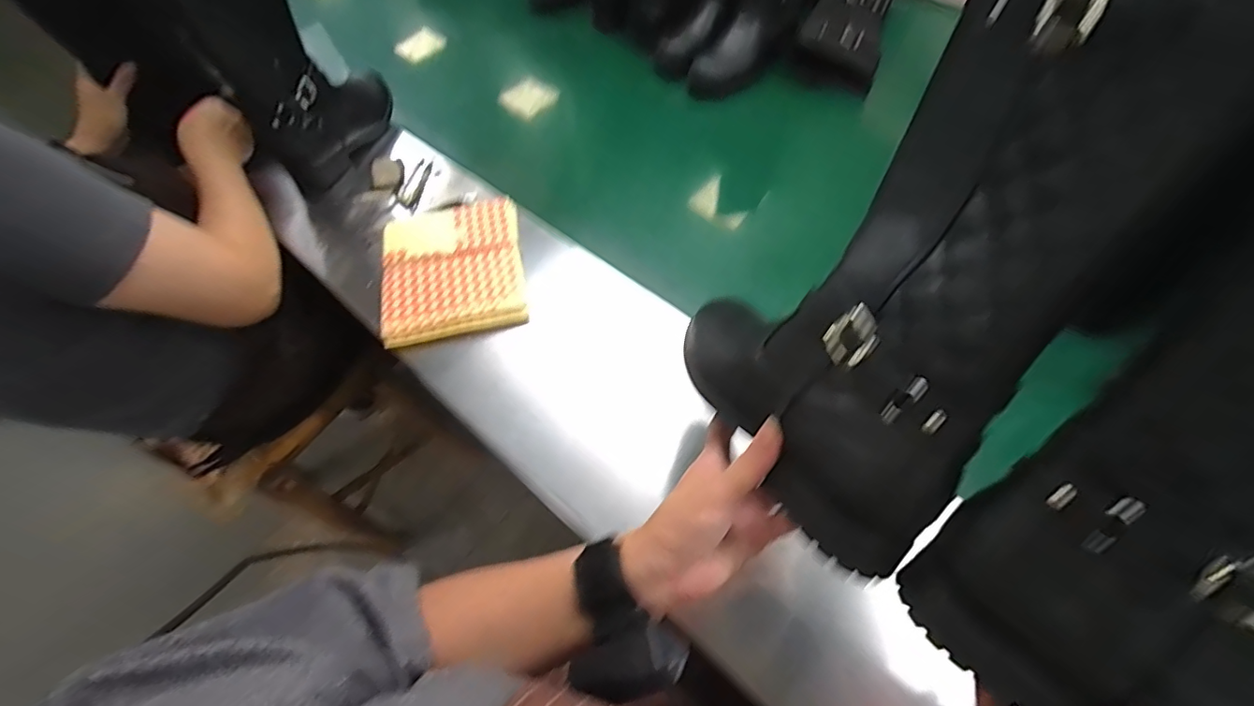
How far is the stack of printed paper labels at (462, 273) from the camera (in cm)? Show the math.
Opposite edges: (454, 207), (454, 337)
Actual size ≈ 15.6 cm
Size in the image = 337 − 207 = 130 px
Focal length ≈ 530 px
Distance = focal length × actual size ÷ size in the image = 530 × 15.6 ÷ 130 = 63.6 cm
